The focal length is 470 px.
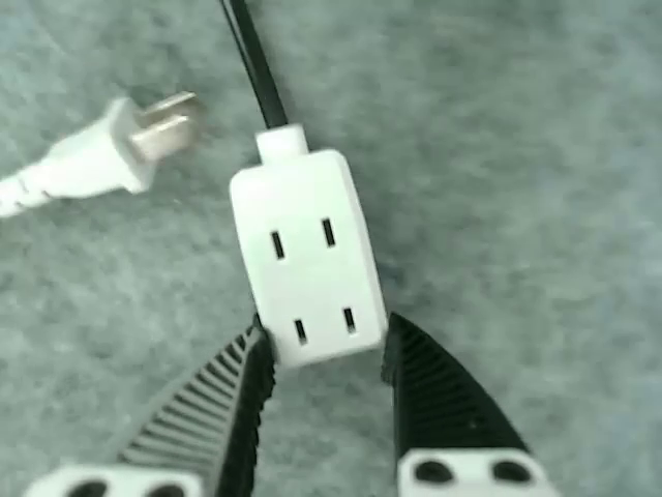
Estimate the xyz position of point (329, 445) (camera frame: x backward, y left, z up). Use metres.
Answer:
(-0.133, -0.002, -0.057)

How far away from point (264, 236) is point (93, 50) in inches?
2.04

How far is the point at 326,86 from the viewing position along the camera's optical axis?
0.102 meters

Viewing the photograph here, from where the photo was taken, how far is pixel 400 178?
11.0 cm

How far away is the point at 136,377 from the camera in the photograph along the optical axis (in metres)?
0.122

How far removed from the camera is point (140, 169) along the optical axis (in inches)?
3.85

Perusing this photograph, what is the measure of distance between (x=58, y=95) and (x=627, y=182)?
130 mm

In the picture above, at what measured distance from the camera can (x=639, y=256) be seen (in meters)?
0.120

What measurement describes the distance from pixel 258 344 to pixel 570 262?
80mm

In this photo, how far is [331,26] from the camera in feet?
0.320

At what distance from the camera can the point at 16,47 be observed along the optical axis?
9.6cm

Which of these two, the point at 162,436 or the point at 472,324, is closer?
the point at 162,436

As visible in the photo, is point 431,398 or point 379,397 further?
point 379,397

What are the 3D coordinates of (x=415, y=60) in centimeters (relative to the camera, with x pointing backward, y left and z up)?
(-10.1, -2.0, 3.9)

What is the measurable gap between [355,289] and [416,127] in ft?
0.129

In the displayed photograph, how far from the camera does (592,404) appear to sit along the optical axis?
135mm
